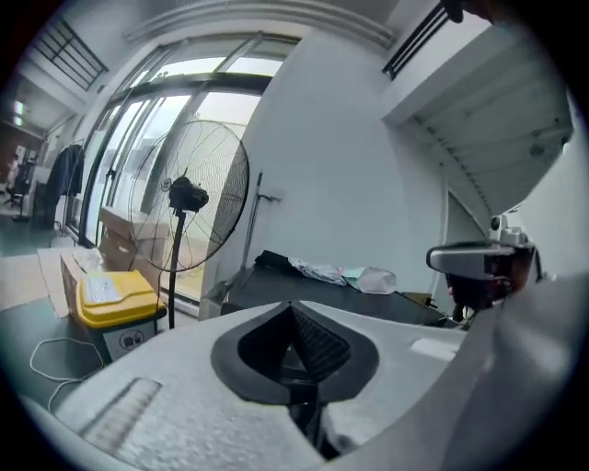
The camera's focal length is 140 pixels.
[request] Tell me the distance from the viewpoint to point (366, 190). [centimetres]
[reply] around 103 cm
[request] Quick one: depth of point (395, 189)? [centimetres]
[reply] around 108 cm
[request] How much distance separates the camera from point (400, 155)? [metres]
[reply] around 1.09 m
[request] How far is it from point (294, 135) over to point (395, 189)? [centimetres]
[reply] around 100 cm
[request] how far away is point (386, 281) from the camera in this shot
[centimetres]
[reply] around 44 cm
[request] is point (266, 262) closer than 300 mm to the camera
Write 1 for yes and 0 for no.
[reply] 0
